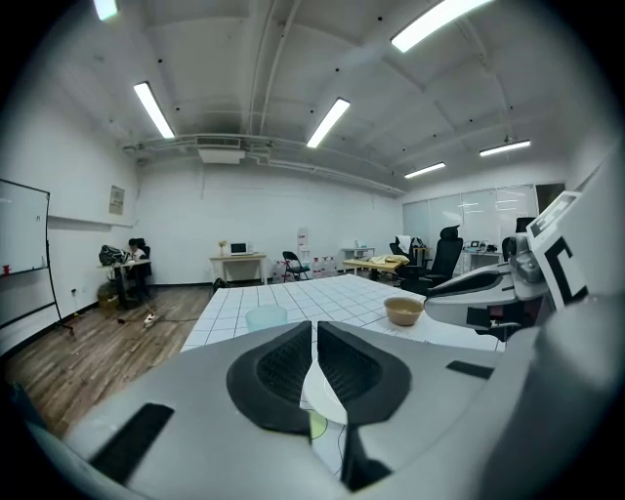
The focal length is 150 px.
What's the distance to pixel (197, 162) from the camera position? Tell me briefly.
Approximately 9.0 ft.
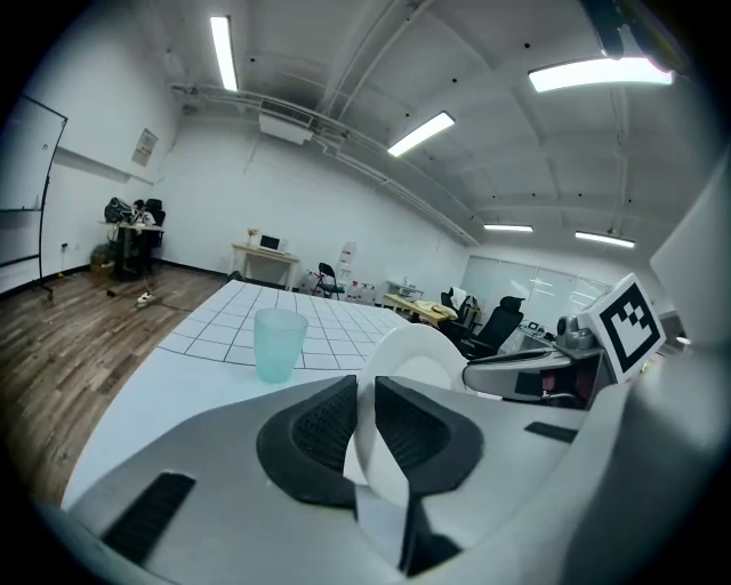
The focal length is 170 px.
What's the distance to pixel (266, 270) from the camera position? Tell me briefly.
Approximately 10.2 ft.
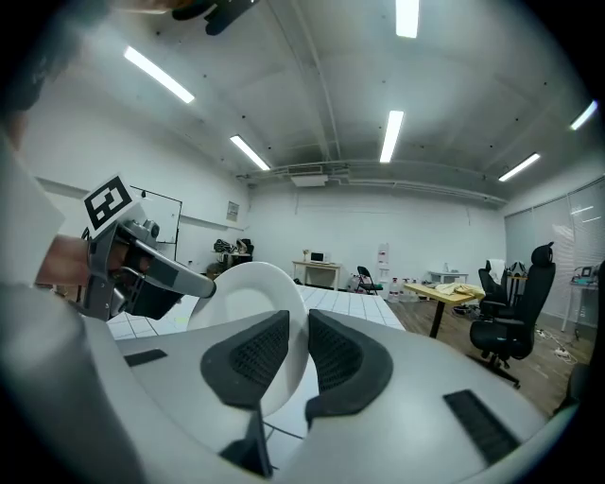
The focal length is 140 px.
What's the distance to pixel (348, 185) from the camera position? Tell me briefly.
Approximately 12.4 ft.
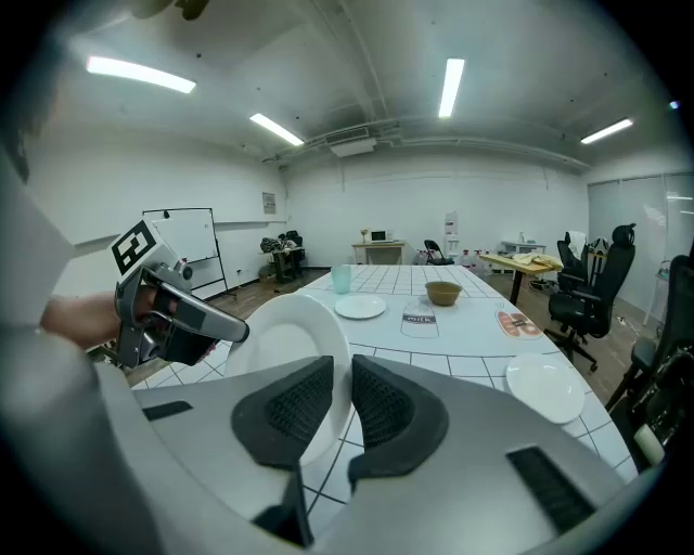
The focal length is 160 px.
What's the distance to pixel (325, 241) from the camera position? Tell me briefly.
Approximately 14.2 ft.
